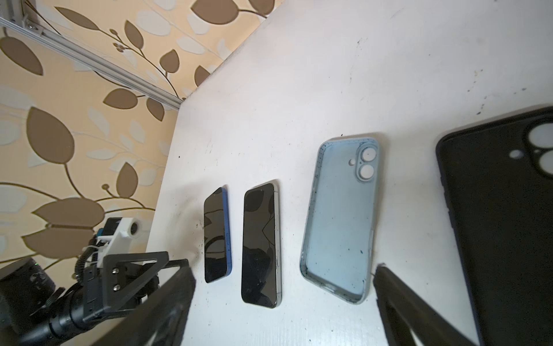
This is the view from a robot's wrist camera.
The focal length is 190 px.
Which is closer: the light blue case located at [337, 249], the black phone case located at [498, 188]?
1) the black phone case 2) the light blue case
1

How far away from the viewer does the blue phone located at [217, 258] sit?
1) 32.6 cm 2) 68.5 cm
1

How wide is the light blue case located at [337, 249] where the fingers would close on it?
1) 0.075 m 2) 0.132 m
1

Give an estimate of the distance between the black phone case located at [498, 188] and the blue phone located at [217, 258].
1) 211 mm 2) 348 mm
2

